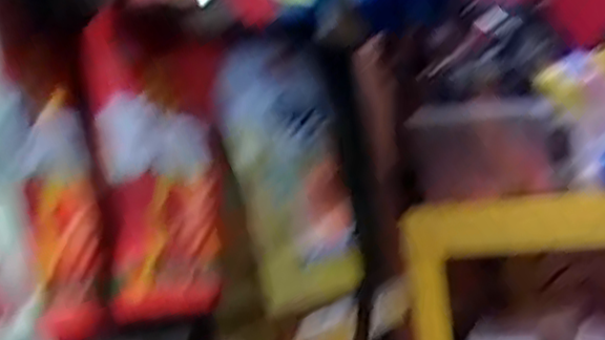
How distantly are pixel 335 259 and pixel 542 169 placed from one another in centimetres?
26.0

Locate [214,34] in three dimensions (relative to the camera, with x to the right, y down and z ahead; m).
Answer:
(-0.086, -0.133, 0.745)

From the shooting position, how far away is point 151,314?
2.338ft

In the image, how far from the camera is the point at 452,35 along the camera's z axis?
0.91 metres

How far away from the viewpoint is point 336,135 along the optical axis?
2.882 ft

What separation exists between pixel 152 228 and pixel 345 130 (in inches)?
11.61

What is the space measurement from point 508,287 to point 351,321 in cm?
60.4

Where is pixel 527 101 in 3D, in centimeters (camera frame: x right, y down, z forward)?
(25.8, -7.9, 88.4)

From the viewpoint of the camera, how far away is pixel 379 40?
92.2 centimetres

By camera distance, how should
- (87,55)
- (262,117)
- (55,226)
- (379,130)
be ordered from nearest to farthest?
1. (55,226)
2. (87,55)
3. (262,117)
4. (379,130)

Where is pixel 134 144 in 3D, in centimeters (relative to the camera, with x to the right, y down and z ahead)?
(-15.6, -2.4, 70.9)

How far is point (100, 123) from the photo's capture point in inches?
26.55

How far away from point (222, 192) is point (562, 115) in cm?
40.0

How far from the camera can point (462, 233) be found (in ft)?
2.92

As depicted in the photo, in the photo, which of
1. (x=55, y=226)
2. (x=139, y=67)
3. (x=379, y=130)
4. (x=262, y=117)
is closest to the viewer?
(x=55, y=226)

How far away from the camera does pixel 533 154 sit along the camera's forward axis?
871mm

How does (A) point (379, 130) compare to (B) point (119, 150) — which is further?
(A) point (379, 130)

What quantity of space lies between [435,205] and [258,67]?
0.26m

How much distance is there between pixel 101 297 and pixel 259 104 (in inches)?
10.86

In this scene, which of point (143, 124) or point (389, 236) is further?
point (389, 236)

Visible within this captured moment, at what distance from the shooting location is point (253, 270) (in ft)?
2.69

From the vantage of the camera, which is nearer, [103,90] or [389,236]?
[103,90]

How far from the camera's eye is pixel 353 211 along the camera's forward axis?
2.790 ft
